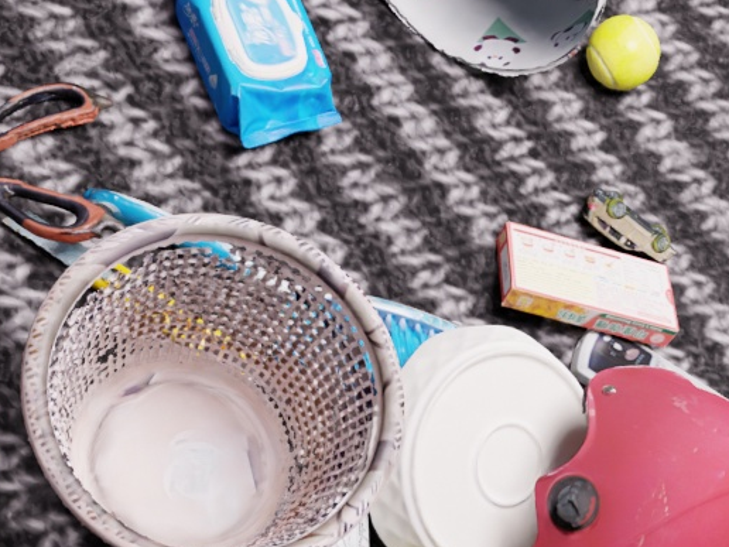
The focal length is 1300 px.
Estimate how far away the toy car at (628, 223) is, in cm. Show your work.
Edges: (588, 197), (668, 259)
Real size ≈ 8.9 cm
Apparent size = √((668 - 588)² + (259 - 197)²) = 101 px
Depth = focal length · real size / apparent size = 1300 · 8.9 / 101 = 114.6 cm
